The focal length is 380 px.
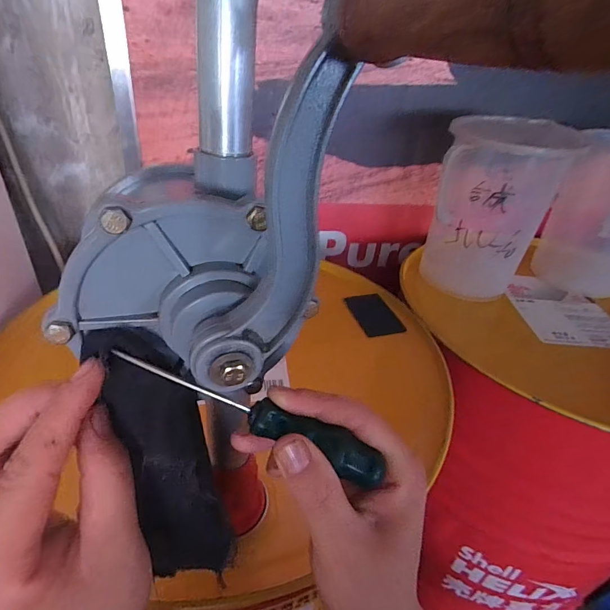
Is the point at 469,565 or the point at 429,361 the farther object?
the point at 469,565

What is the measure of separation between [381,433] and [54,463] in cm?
14.0

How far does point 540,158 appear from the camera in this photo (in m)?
0.545

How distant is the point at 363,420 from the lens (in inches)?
7.32

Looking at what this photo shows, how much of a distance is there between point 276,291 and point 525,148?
0.539m

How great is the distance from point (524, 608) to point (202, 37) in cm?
98.2

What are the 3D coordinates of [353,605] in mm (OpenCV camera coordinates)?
(22, 135, 171)

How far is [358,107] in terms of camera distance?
711mm

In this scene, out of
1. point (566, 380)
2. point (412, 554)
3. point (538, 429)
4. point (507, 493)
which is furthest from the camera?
point (566, 380)

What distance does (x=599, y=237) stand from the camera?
0.654 meters

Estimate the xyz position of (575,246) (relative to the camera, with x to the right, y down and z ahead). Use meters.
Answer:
(0.498, -0.108, 0.704)

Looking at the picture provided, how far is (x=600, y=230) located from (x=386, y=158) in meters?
0.398

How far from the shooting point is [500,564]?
645mm

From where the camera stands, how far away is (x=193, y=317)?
165 millimetres

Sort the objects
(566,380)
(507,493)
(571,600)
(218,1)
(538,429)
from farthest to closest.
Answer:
(571,600) → (566,380) → (507,493) → (538,429) → (218,1)

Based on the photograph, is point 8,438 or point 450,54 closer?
point 8,438

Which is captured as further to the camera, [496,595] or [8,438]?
[496,595]

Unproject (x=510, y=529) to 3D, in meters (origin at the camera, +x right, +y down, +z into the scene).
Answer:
(0.319, 0.350, 0.594)

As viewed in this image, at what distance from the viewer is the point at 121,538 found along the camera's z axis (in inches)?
6.50

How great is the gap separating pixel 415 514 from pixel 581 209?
0.767 meters

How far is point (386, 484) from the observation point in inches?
7.17

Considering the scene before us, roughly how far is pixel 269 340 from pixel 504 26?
2.689 feet

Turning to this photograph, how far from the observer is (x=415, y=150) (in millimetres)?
765
